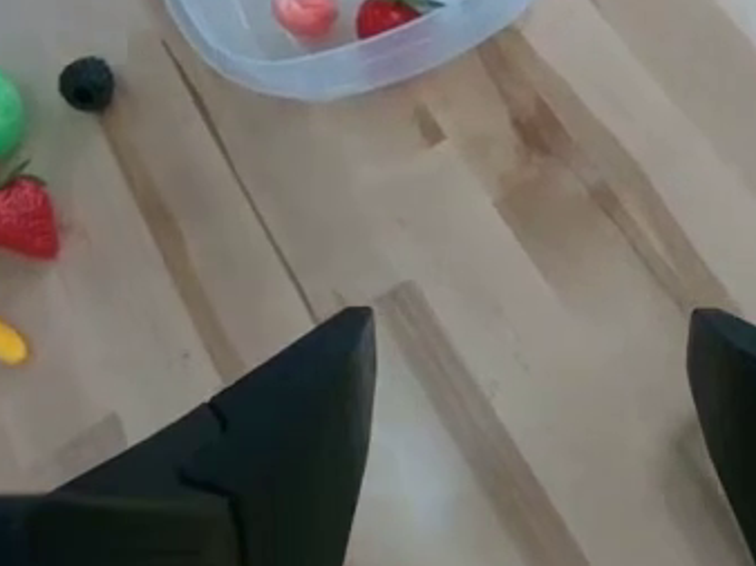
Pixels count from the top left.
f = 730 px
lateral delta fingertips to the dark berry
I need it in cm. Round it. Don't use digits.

left by nineteen centimetres

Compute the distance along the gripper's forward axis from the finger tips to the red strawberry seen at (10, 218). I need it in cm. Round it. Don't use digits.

eighteen centimetres

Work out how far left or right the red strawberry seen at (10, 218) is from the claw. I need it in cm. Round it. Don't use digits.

left by twenty-one centimetres

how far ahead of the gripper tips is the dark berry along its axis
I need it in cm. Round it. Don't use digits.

twenty-three centimetres

